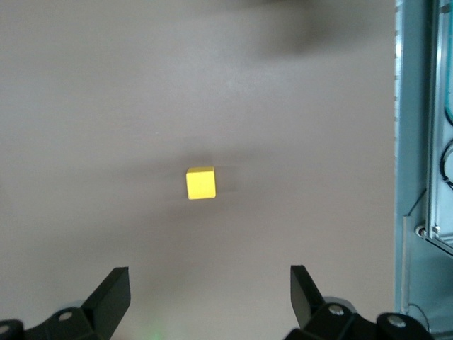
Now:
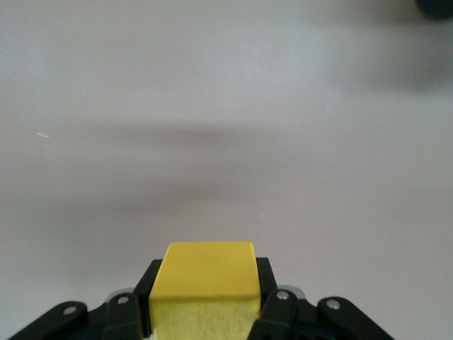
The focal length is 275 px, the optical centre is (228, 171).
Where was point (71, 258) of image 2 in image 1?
[43, 259]
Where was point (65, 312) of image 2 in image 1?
on the gripper
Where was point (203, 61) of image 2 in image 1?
[117, 64]
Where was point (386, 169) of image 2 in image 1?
[293, 123]
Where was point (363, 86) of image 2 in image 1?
[254, 57]
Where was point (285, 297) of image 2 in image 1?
on the gripper
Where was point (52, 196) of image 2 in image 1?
[14, 207]
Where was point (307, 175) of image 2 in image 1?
[228, 142]
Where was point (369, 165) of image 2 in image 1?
[278, 123]
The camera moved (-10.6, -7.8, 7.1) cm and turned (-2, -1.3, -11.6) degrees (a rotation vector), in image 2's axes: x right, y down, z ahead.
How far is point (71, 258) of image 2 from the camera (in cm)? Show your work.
In image 1: (43, 259)
Lens distortion: small
Corrected for the turn = (43, 259) rotated by (2, 1.3, 11.6) degrees = (41, 210)
Disparity in y = 210 - 258 = -48 px
Pixels from centre = 210 - 171 = 39 px
Depth = (focal length · move down - pixels from centre · move ahead) / disparity = (275 · (-7.8) - 39 · 7.1) / (-48) = (-2145 - 276.9) / (-48) = -2421.9 / (-48) = 50.5 cm
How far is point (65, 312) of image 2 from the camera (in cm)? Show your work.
In image 1: it moves with the camera, so can't triangulate
Depth by eye ≈ 10.2 cm
